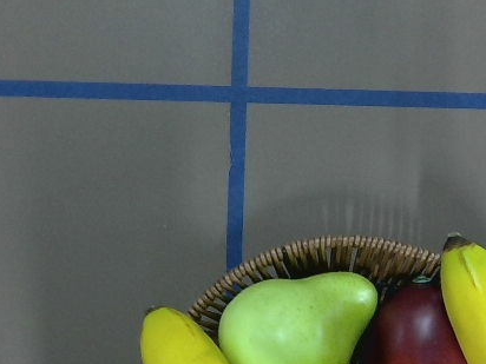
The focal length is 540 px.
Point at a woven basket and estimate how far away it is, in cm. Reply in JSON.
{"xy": [309, 253], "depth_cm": 27.9}
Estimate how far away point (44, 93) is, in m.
0.33
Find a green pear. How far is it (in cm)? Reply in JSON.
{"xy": [291, 324], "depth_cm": 25.2}
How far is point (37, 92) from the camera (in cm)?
32.7
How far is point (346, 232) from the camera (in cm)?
34.0
